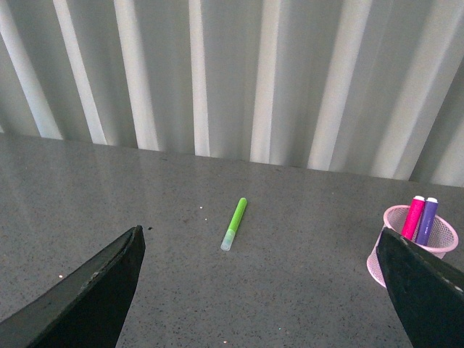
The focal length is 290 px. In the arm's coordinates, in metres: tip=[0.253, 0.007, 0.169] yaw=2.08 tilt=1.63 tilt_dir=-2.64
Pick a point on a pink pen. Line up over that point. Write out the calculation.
Pink pen: pixel (417, 203)
Going straight down, the gripper lands: below the picture
Gap right in the picture ≈ 0.240 m
Gap up in the picture ≈ 0.239 m
Picture right, in the arm's axes = (cos(yaw), sin(yaw)) = (cos(2.08), sin(2.08)) = (-0.487, 0.873)
Picture up, in the arm's axes = (-sin(yaw), cos(yaw)) = (-0.873, -0.487)
Move = gap right × picture right + gap up × picture up = 0.240 × (-0.487, 0.873) + 0.239 × (-0.873, -0.487) = (-0.326, 0.093) m
New position = tip + move = (0.253, 0.007) + (-0.326, 0.093) = (-0.073, 0.100) m
Distance to move = √((-0.326)² + 0.093²) = 0.339 m
Already lined up (within 0.02 m)? 0.339 ≥ 0.02, so no
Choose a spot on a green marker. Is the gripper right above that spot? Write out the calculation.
Green marker: pixel (230, 232)
Going straight down, the gripper lands: below the picture
Gap right in the picture ≈ -0.002 m
Gap up in the picture ≈ 0.316 m
Picture right, in the arm's axes = (cos(yaw), sin(yaw)) = (cos(2.08), sin(2.08)) = (-0.487, 0.873)
Picture up, in the arm's axes = (-sin(yaw), cos(yaw)) = (-0.873, -0.487)
Move = gap right × picture right + gap up × picture up = -0.002 × (-0.487, 0.873) + 0.316 × (-0.873, -0.487) = (-0.275, -0.156) m
New position = tip + move = (0.253, 0.007) + (-0.275, -0.156) = (-0.022, -0.149) m
Distance to move = √((-0.275)² + (-0.156)²) = 0.316 m
Lined up (within 0.02 m)? 0.316 ≥ 0.02, so no
